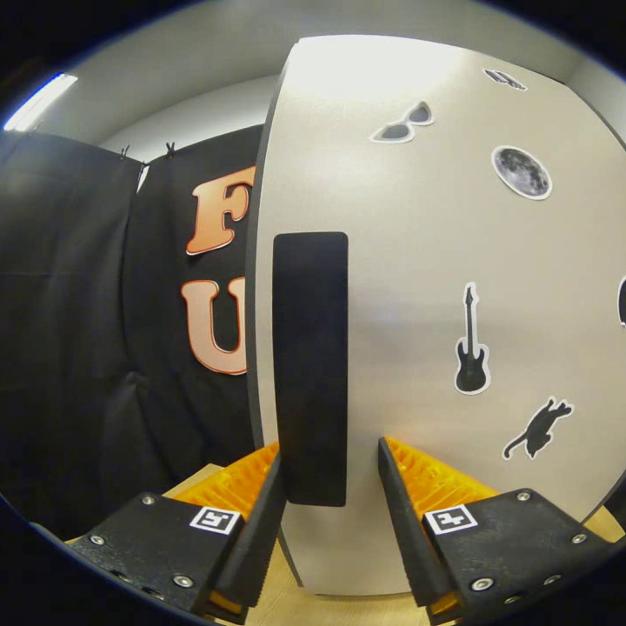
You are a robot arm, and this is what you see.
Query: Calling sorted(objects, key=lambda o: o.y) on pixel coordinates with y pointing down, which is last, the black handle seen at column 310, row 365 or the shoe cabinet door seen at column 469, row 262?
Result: the black handle
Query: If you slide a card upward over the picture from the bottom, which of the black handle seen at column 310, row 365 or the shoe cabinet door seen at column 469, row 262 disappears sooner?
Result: the black handle
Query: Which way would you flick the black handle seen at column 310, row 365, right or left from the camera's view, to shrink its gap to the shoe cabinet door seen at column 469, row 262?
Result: right
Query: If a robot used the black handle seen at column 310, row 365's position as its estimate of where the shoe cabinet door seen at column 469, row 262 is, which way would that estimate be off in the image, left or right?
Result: left
